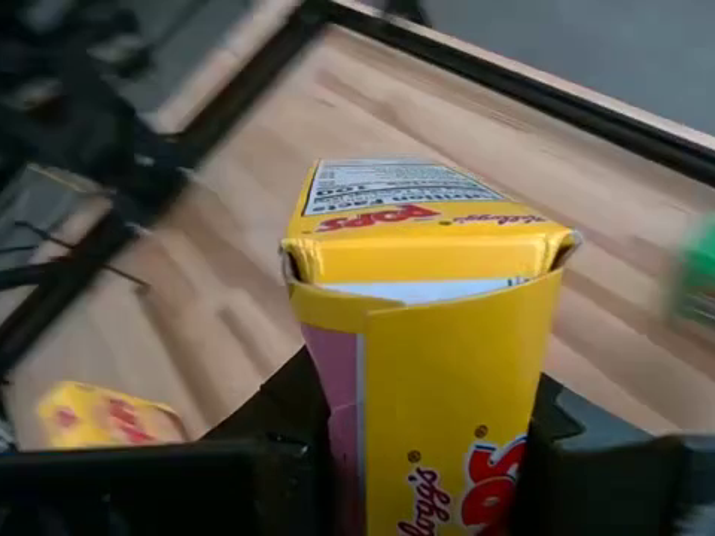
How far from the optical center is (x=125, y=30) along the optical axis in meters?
0.37

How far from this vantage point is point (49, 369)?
599mm

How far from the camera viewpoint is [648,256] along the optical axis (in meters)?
0.41

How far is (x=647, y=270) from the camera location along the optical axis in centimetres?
40.5

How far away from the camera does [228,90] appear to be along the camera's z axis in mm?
740

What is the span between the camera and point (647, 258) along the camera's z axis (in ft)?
1.34

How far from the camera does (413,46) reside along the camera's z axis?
2.033 ft

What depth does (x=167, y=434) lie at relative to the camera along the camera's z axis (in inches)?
17.52

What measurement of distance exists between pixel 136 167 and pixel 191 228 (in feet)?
0.39

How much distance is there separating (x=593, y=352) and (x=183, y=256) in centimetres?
50.2

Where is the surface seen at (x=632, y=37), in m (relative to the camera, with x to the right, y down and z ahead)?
(0.792, -0.664, 1.389)

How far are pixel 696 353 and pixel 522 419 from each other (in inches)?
15.21

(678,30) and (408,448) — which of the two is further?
(678,30)

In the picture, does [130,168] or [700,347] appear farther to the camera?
[130,168]

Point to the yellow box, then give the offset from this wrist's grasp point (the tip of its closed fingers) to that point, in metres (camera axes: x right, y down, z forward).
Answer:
[431,335], offset (-0.002, -0.011, -0.053)

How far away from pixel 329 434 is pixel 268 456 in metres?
0.03

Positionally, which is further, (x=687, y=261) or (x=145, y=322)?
(x=145, y=322)

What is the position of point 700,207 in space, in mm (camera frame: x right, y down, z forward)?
(291, -51, 407)
